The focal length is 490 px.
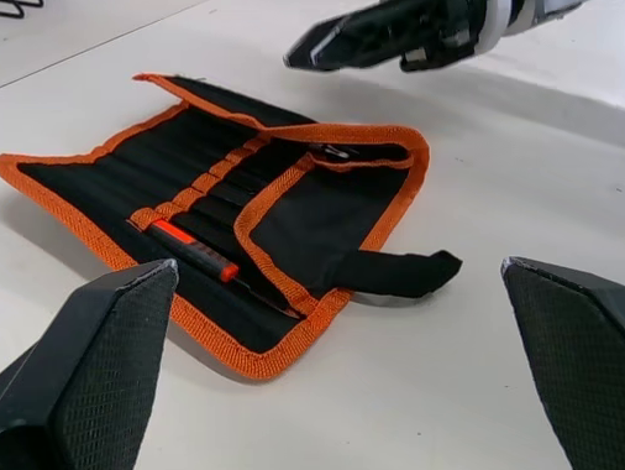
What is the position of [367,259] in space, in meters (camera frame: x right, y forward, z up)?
(0.024, 0.217, -0.011)

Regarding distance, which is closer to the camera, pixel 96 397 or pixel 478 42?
pixel 96 397

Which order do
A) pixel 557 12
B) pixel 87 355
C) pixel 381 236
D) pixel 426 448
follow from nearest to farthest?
pixel 87 355, pixel 426 448, pixel 381 236, pixel 557 12

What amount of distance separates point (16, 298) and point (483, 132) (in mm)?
281

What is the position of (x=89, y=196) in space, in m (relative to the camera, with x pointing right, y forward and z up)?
(-0.102, 0.219, 0.018)

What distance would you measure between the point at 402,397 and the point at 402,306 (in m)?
0.043

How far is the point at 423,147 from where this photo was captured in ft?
0.862

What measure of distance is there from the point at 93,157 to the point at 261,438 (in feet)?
0.584

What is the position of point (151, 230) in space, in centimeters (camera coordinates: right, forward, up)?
(-7.1, 21.4, 0.2)

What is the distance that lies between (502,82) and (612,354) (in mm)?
360

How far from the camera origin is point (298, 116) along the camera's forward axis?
0.289m

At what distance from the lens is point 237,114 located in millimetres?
279

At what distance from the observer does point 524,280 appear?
0.312 feet

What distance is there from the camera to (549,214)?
268 mm

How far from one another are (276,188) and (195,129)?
2.87 inches

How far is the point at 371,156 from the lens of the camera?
0.272 meters

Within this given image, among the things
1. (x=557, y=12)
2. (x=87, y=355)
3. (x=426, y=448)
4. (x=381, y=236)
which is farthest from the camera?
(x=557, y=12)

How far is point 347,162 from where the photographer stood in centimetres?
27.0

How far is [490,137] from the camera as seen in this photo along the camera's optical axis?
0.320 metres

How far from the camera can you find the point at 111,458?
7.1 centimetres

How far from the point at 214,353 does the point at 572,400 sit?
0.416ft

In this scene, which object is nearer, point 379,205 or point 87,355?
point 87,355

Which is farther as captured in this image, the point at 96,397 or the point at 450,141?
the point at 450,141
